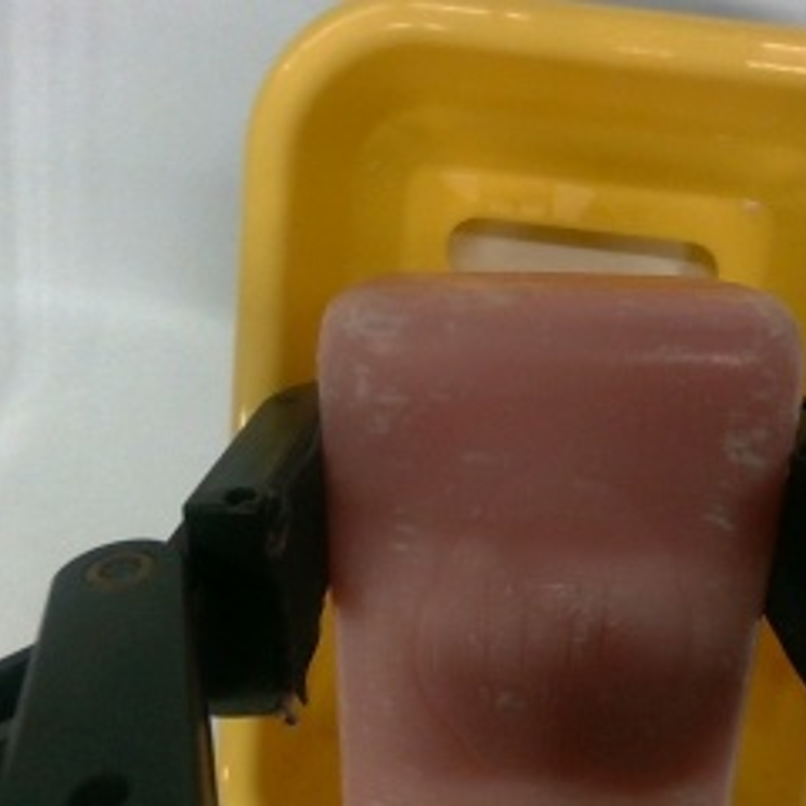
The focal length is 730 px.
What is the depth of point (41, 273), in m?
0.13
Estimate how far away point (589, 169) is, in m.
0.11
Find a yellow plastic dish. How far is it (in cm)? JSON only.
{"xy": [777, 146], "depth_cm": 9.9}
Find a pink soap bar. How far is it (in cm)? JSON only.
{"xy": [559, 411], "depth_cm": 6.5}
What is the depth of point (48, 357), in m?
0.13
